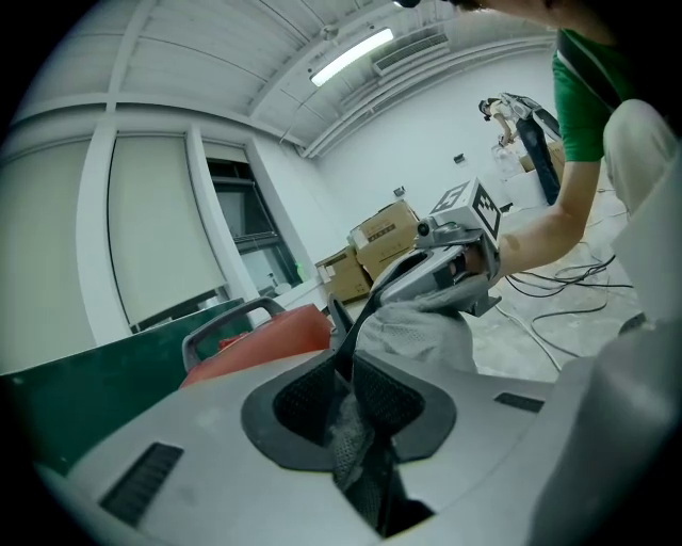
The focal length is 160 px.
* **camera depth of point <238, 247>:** 142.5 cm
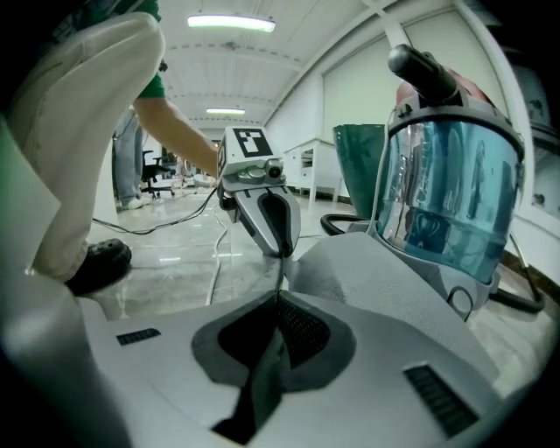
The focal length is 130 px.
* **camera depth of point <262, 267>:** 28.4 cm
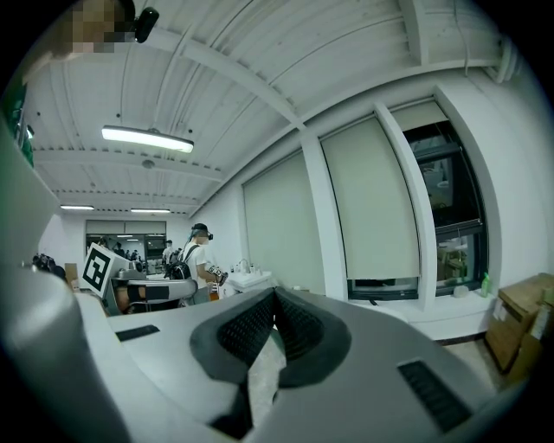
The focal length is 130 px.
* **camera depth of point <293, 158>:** 184.3 cm
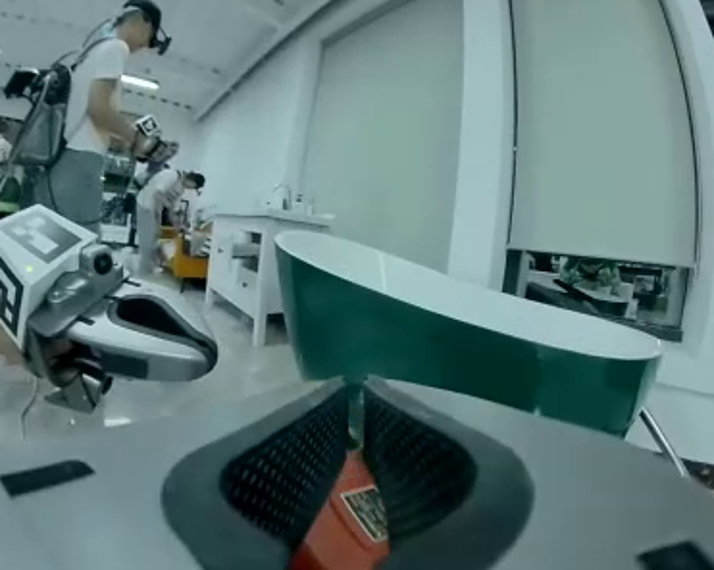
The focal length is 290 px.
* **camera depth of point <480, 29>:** 106.1 cm
